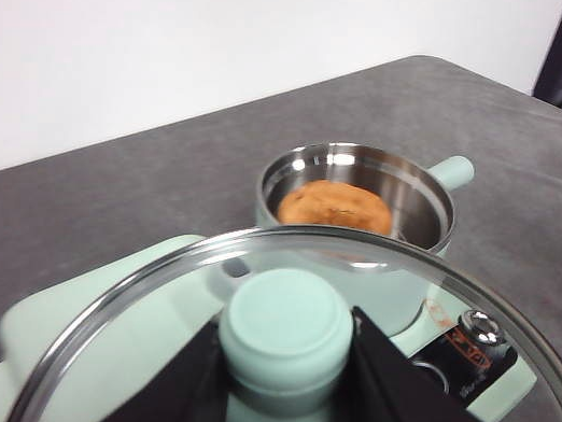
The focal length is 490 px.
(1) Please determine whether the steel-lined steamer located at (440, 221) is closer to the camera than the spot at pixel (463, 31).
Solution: yes
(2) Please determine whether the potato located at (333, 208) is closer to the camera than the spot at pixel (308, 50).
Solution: yes
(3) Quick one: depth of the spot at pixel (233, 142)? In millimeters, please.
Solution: 707 mm
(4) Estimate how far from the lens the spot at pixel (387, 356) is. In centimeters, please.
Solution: 9.4 cm
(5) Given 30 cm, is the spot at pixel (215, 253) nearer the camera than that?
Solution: yes
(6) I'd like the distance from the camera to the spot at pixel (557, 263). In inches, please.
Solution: 21.9 in
